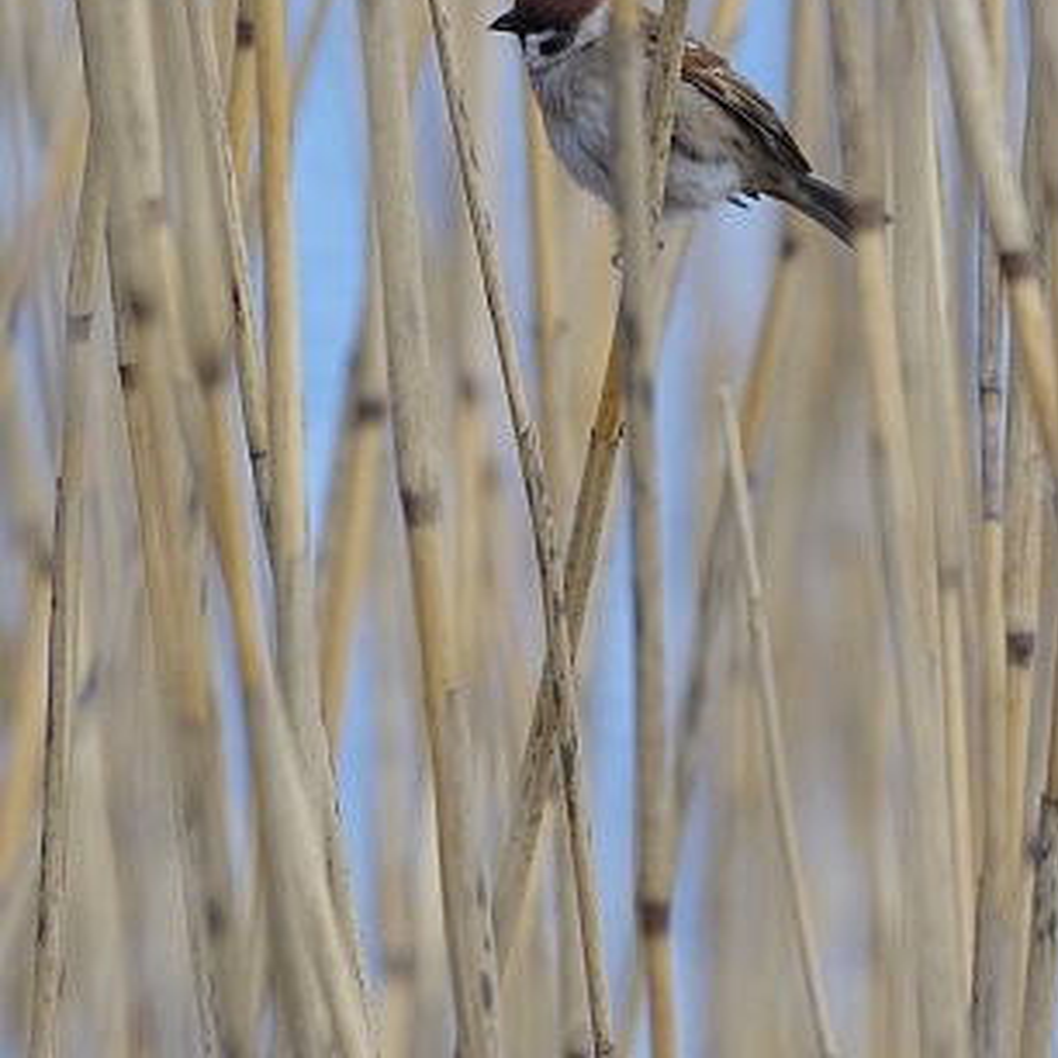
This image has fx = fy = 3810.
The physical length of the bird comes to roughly 0.4 ft.
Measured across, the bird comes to 0.2 ft.
